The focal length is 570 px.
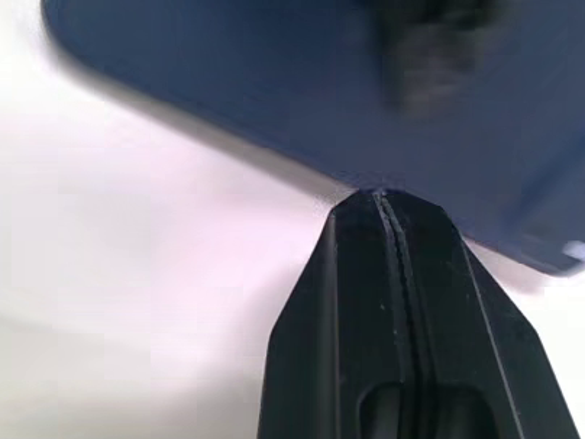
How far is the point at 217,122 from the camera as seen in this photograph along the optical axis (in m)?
0.102

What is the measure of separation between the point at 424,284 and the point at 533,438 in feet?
0.063

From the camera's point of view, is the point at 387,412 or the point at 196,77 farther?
the point at 196,77

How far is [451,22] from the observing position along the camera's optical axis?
0.094 meters

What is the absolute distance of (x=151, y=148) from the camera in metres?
0.115

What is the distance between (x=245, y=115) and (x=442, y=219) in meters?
0.042

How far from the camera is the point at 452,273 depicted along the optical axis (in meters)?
0.069

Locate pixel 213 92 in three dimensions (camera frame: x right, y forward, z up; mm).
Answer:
(-14, 100, 22)

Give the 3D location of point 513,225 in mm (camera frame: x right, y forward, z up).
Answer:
(57, 145, -2)

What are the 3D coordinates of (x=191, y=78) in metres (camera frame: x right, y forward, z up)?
(-0.017, 0.098, 0.024)

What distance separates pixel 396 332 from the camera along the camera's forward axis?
0.061 m

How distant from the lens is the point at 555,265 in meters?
0.165

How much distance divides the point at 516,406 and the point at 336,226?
0.102ft

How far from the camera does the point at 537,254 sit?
15.7cm

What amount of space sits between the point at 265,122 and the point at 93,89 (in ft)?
0.111

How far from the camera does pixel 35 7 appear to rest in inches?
3.92

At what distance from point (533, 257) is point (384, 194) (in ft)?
0.298

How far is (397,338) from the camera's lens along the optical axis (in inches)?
2.38

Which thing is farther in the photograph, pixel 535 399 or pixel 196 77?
pixel 196 77

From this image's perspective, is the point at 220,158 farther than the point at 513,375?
Yes
